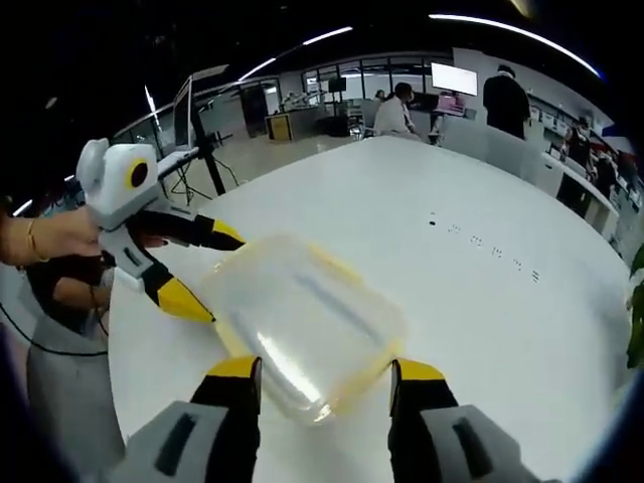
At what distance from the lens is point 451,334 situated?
18.9 centimetres

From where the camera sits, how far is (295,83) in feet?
13.62

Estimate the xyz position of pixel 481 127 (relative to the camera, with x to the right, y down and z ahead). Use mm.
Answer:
(610, -500, 526)

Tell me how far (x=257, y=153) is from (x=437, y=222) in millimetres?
3834

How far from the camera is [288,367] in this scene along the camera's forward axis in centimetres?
17.3

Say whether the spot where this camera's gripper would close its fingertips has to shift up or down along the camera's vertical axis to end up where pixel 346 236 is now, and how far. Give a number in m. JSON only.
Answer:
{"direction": "up", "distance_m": 0.086}

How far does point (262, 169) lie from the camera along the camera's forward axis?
8.535ft

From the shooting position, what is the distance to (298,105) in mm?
3645

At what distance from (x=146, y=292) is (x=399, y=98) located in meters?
2.13

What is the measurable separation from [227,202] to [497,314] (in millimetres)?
586

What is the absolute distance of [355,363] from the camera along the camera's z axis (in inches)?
6.48

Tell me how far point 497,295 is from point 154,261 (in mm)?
388

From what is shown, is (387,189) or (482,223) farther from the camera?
(387,189)

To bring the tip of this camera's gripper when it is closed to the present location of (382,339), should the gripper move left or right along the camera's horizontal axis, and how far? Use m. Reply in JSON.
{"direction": "right", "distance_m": 0.048}

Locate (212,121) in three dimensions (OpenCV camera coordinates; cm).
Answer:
(-274.2, -337.7, 394.0)

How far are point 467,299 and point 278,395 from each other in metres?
0.24

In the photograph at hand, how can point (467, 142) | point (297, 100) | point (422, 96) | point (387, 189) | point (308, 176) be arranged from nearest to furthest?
point (387, 189), point (308, 176), point (467, 142), point (422, 96), point (297, 100)

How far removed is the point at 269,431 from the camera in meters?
0.14

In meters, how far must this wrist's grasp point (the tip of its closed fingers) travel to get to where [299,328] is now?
0.09

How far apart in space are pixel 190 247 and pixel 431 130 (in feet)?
11.94

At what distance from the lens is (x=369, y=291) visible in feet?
0.79

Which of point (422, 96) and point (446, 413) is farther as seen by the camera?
point (422, 96)

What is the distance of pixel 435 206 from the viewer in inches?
14.78

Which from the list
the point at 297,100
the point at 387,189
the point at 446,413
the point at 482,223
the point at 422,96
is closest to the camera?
the point at 446,413

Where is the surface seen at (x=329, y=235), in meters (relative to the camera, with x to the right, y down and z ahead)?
(0.010, -0.033, 0.335)

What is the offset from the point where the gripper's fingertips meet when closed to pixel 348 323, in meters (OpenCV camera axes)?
(0.013, 0.009, 0.069)

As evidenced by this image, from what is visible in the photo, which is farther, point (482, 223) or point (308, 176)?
point (308, 176)
